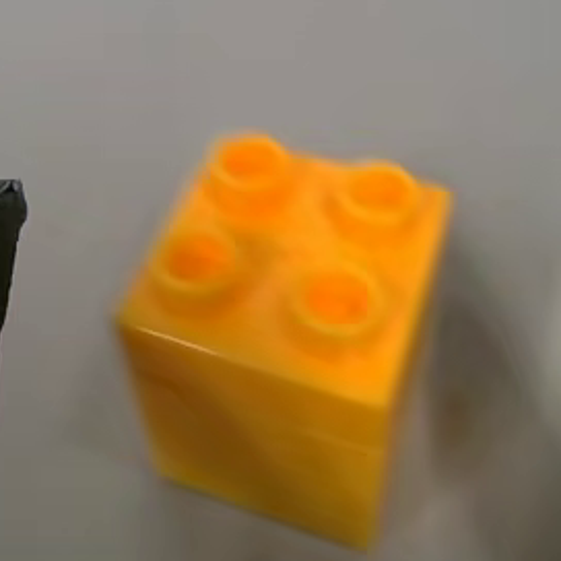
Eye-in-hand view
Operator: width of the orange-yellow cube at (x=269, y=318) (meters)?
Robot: 0.033 meters wide.
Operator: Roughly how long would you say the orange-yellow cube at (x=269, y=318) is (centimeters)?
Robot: My estimate is 4.8 centimeters.
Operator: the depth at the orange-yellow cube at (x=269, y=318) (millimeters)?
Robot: The orange-yellow cube at (x=269, y=318) sits about 95 millimeters away.
